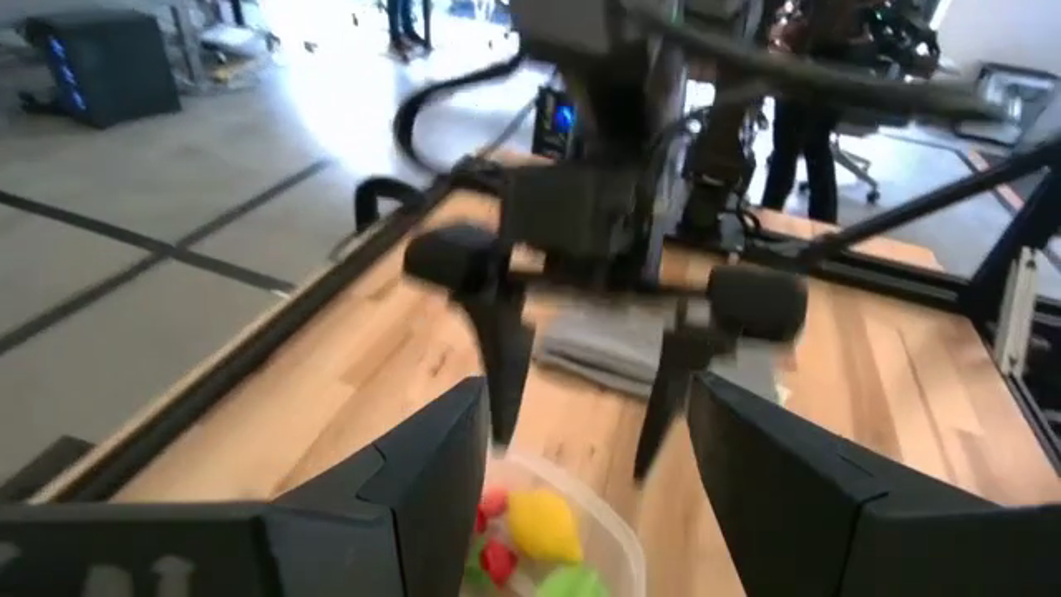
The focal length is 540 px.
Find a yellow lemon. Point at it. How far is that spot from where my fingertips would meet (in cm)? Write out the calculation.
Where the fingertips would meet: at (585, 398), depth: about 11.0 cm
Yellow lemon: at (542, 528), depth: about 35.0 cm
Ahead = object depth - fingertip depth = 35.0 - 11.0 = 24.0 cm
Right of the fingertips: about -0.5 cm
Down from the fingertips: about 12.7 cm
Straight-line distance = sqrt(ahead^2 + right^2 + down^2) = sqrt(24.0^2 + (-0.5)^2 + 12.7^2) = 27.2 cm
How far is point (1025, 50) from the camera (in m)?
3.809
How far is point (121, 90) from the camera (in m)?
3.013
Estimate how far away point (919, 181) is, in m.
3.393
